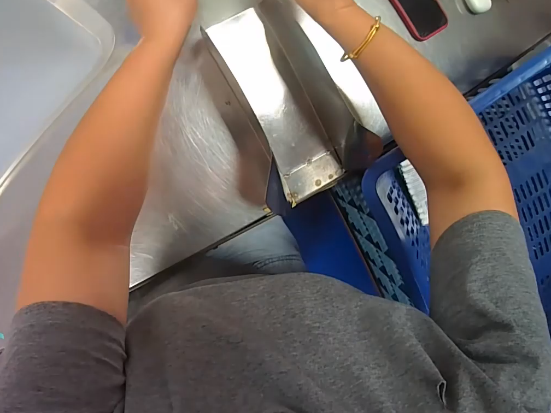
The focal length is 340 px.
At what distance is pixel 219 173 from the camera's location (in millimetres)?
409

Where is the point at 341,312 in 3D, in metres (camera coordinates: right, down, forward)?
(0.054, 0.082, 0.251)

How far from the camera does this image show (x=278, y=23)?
357 mm

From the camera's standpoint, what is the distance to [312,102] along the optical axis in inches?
15.58

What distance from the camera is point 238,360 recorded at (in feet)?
0.72

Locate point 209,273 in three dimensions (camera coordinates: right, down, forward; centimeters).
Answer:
(-8.7, 9.2, 44.2)

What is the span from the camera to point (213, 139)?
0.40 metres

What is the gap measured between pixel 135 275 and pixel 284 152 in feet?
0.83

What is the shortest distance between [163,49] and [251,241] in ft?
0.98

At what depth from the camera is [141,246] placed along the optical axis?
0.41 meters

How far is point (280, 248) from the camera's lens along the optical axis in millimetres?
505

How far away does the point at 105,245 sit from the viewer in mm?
233

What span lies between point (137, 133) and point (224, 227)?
196 mm

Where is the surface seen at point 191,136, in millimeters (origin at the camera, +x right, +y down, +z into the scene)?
(-101, -85, 392)

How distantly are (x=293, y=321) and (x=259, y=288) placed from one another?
0.05 m

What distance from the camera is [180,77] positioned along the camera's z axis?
376 millimetres
